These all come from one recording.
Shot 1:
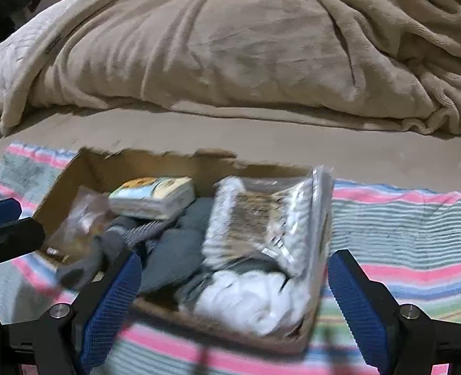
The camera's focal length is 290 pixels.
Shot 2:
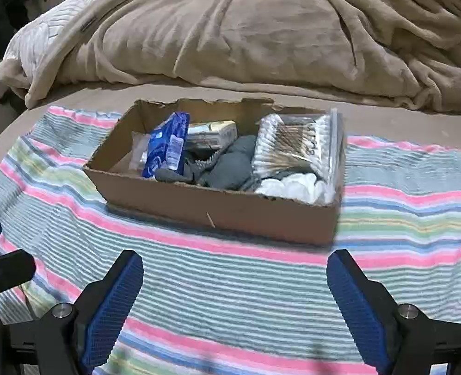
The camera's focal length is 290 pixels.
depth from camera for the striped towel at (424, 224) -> 23.8 centimetres
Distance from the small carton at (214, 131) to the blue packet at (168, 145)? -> 5.6 centimetres
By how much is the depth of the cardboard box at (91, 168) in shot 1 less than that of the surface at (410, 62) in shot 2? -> 7.5 centimetres
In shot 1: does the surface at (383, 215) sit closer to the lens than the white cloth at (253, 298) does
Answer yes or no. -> no
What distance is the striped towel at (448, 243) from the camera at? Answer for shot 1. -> 20.3 centimetres
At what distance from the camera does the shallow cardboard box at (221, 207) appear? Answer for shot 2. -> 24.0 centimetres
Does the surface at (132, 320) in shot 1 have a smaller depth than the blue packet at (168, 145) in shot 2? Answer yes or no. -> yes
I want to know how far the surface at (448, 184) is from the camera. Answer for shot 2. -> 26.6 centimetres
